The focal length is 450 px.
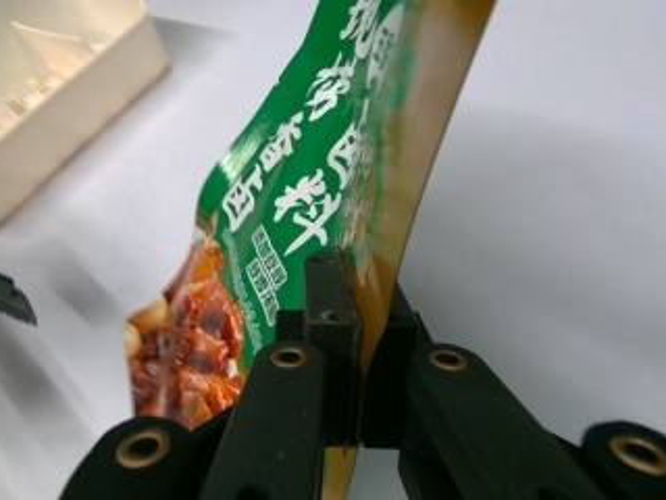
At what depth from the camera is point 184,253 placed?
0.845 ft

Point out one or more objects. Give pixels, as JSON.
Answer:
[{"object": "pouch", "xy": [315, 188]}]

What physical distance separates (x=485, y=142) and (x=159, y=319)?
19.6 centimetres

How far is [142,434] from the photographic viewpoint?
54mm

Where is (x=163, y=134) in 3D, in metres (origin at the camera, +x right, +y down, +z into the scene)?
(-0.127, -0.086, 0.328)

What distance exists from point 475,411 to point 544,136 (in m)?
0.21

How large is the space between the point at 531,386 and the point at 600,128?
0.440 feet

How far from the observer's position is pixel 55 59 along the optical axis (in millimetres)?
386

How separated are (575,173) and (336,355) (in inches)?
7.47

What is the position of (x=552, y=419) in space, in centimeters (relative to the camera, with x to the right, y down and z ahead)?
(7.9, 6.2, 17.1)

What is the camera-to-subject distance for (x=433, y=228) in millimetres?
222

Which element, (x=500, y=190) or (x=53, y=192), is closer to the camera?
(x=500, y=190)

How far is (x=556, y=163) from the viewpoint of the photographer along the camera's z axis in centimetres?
22.6

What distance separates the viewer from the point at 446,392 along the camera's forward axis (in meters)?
0.06

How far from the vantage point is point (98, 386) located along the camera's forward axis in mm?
223

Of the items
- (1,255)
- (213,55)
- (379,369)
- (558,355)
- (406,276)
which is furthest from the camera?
(213,55)

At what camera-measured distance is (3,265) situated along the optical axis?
0.973 feet

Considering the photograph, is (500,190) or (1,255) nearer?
(500,190)
